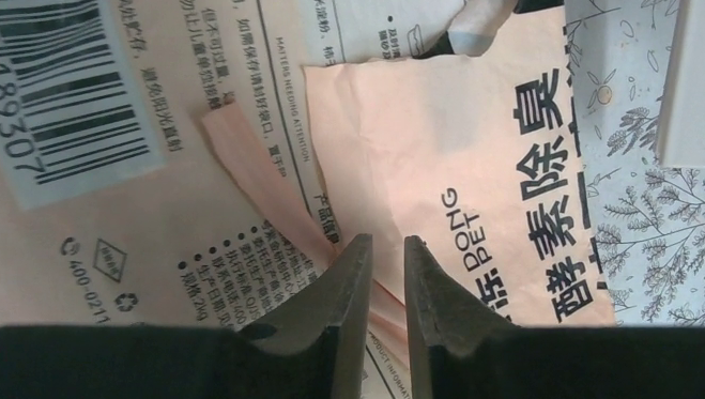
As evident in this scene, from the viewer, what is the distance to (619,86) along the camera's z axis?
21.5 cm

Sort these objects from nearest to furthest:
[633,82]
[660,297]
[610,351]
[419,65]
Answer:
[610,351] < [419,65] < [633,82] < [660,297]

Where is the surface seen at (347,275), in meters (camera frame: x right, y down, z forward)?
(-0.001, 0.018, 0.107)

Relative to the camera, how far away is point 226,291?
128 mm

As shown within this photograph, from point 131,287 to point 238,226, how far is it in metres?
0.029

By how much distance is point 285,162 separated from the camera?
0.439ft

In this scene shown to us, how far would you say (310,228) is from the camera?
0.137m

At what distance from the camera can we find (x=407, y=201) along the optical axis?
0.504 feet

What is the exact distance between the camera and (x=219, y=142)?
121 mm

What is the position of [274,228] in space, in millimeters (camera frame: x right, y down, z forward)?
(-22, 8, 134)

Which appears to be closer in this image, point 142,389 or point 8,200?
point 142,389

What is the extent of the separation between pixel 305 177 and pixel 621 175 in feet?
0.587

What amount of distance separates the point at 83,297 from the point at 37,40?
59 mm

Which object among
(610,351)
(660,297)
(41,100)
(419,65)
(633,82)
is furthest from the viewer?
(660,297)

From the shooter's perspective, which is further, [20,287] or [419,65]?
[419,65]

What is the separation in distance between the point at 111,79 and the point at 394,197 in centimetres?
8.4

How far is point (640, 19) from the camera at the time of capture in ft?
0.688

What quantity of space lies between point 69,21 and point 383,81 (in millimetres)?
81

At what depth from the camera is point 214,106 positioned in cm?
12.0

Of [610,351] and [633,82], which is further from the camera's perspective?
[633,82]

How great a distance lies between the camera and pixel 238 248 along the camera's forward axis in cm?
12.9

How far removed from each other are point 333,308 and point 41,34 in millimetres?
87

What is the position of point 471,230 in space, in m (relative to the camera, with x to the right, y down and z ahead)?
(0.044, 0.011, 0.168)
